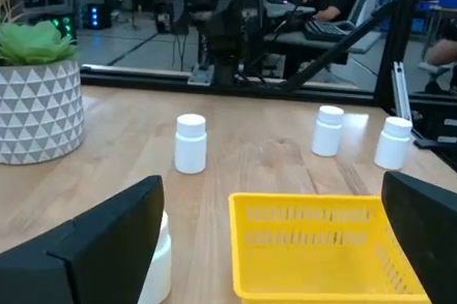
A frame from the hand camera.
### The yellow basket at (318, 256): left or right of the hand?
Right.

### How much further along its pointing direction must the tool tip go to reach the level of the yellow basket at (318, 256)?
Roughly 15 centimeters.

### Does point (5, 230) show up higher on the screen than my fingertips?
No.

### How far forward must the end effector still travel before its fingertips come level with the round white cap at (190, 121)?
Roughly 29 centimeters.

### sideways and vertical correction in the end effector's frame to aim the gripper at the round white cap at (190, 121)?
7 centimeters left and 8 centimeters down.

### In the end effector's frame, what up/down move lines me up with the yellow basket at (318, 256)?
16 centimeters down.

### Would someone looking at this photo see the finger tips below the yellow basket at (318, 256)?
No.

